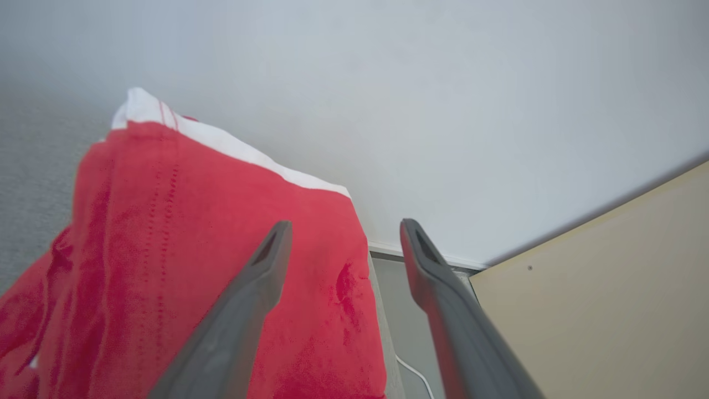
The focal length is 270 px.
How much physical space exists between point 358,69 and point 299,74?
0.069 metres

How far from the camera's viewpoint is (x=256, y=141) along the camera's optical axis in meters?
0.381

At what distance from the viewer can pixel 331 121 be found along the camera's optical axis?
37.3 centimetres

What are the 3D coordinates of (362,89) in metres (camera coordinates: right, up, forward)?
(0.010, 0.167, 0.345)

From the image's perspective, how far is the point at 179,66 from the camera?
0.957ft

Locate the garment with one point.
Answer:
(167, 250)

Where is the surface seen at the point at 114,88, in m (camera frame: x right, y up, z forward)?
(-0.272, 0.149, 0.298)

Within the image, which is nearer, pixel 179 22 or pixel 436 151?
pixel 179 22

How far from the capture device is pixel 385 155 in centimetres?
43.4

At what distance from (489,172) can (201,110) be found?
470 mm

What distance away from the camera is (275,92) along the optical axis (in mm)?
332

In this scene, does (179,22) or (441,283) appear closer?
(441,283)

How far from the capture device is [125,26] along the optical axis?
256 millimetres

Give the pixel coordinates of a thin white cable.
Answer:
(424, 378)

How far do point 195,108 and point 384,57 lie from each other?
23.8 cm

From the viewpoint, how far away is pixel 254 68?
30.7 centimetres

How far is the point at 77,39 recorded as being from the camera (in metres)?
0.254

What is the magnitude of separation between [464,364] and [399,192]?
0.457 m

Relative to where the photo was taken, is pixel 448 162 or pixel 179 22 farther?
pixel 448 162

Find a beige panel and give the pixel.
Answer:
(609, 288)
